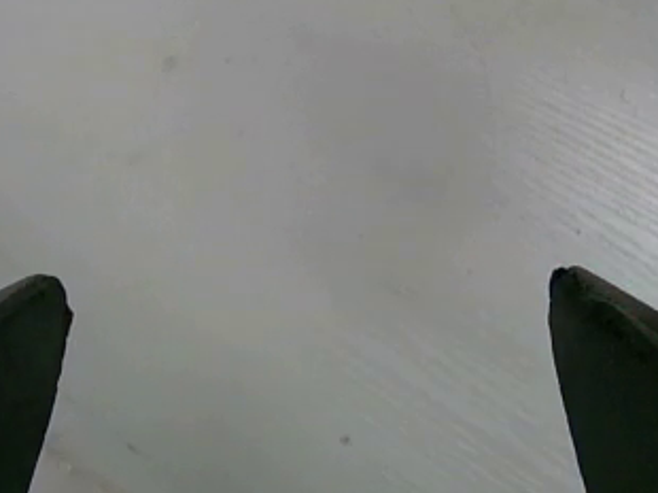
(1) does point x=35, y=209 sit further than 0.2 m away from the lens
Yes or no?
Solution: Yes.
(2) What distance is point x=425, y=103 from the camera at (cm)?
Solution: 35.1 cm.
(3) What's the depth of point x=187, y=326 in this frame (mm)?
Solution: 352 mm.
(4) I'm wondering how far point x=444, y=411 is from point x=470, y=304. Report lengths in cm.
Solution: 4.2 cm.
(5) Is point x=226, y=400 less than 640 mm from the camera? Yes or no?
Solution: Yes.
